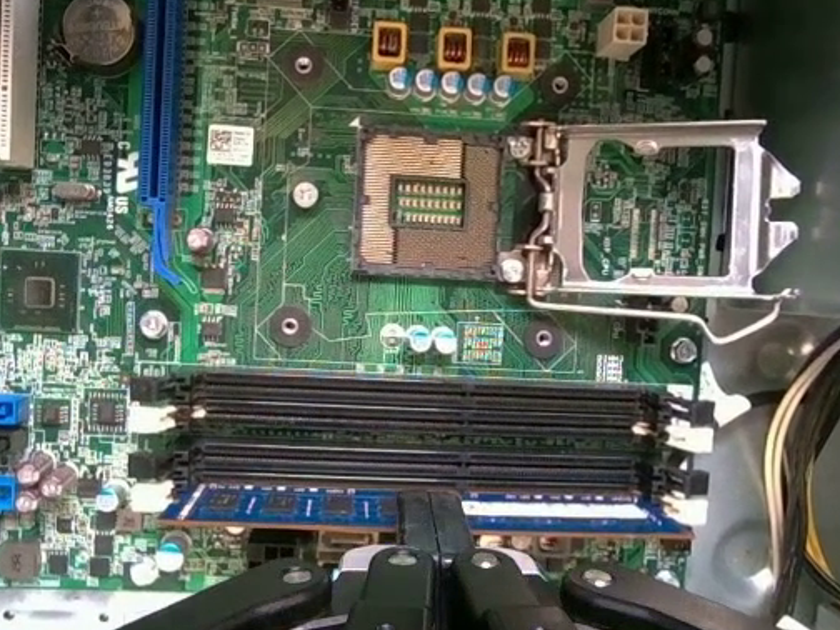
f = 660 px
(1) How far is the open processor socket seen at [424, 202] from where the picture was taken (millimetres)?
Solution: 192 millimetres.
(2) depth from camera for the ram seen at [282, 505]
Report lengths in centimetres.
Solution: 18 centimetres.
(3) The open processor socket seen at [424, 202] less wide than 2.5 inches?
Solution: Yep.
